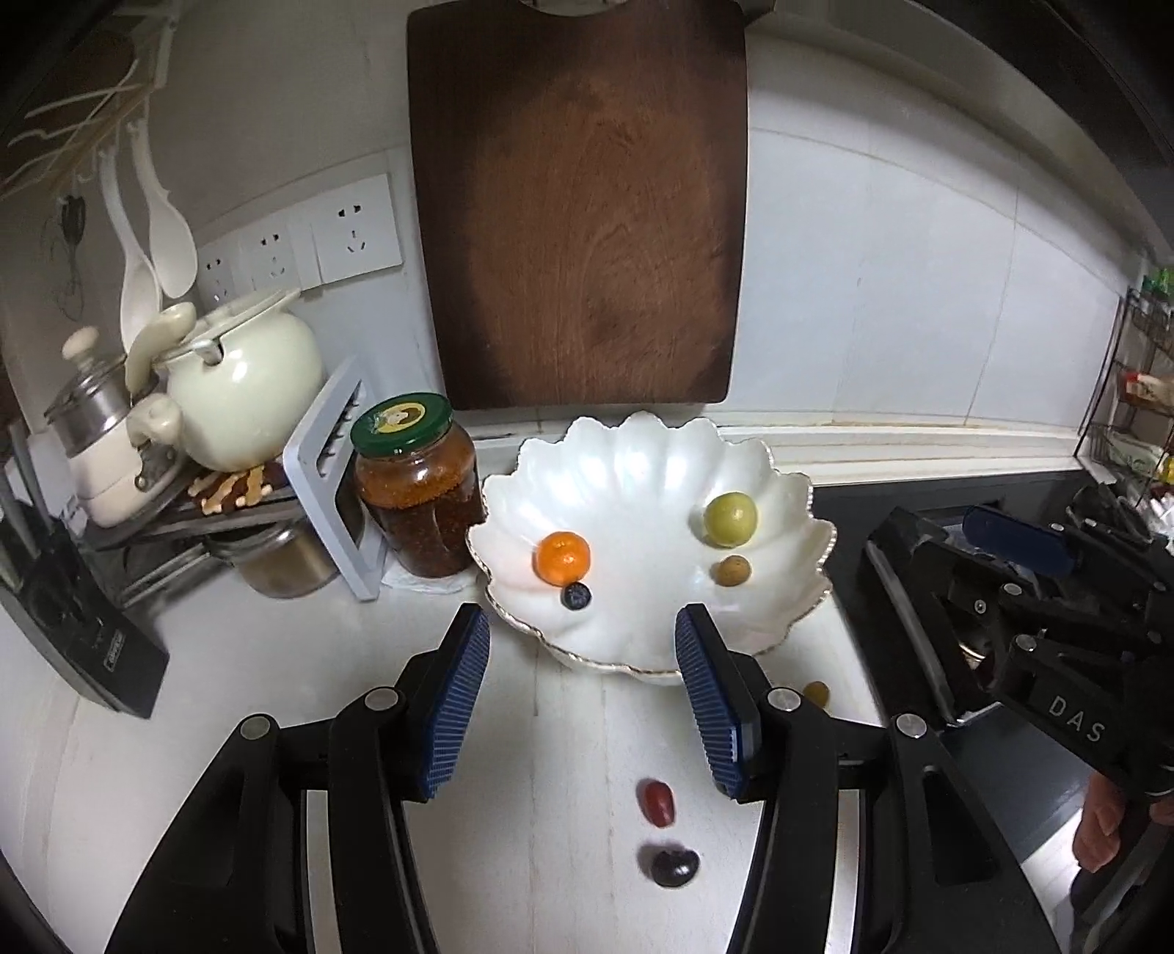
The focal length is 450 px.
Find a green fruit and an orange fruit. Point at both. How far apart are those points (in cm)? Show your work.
Green fruit: at (731, 514), depth ≈ 36.2 cm
Orange fruit: at (564, 555), depth ≈ 35.0 cm
Difference across the image ≈ 14.2 cm
Depth difference = 36.2 - 35.0 = 1.2 cm
Distance = √(difference across the image² + depth difference²) = √(14.2² + 1.2²) = 14.3 cm
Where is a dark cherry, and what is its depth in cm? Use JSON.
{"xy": [674, 866], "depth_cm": 18.6}
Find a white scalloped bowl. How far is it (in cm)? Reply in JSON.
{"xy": [633, 488], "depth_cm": 44.5}
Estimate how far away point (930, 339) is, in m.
0.389
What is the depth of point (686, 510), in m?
0.427
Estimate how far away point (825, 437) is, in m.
0.466
